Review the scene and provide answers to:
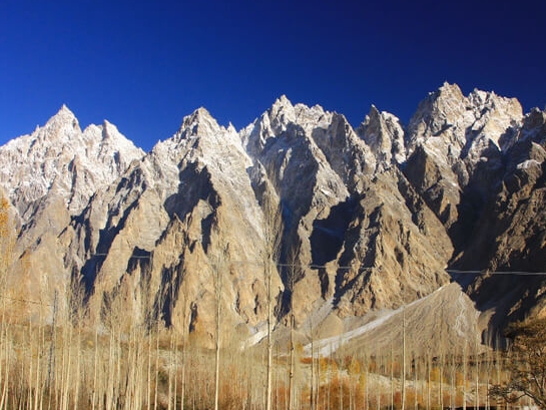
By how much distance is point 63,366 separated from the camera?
2931 cm

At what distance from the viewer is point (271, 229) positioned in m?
16.9

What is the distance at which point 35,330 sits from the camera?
41.0m

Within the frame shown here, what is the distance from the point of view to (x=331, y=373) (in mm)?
60698

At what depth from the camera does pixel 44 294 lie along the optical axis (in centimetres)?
3710

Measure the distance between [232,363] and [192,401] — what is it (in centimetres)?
1233

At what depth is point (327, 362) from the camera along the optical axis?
222ft

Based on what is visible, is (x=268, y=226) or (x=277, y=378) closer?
(x=268, y=226)

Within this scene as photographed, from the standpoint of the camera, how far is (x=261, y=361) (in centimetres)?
6261

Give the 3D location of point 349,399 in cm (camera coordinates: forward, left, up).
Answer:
(5489, -816, -2079)

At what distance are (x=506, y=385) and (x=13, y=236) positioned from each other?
16606 millimetres

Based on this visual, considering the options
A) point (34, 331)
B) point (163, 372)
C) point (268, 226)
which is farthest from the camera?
point (163, 372)

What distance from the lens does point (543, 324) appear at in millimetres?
11100

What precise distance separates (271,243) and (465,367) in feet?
155

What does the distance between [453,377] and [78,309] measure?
51184 mm

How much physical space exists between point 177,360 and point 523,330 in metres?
51.5

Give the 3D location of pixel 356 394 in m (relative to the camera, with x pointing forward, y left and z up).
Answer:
(56.60, -9.19, -20.88)

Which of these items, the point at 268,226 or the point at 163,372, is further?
the point at 163,372

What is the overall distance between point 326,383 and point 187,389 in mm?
16193

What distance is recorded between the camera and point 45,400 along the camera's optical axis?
3996cm

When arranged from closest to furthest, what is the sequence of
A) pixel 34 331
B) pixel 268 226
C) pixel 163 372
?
1. pixel 268 226
2. pixel 34 331
3. pixel 163 372

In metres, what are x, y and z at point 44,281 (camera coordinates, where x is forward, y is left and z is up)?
(40.48, 17.20, -5.87)
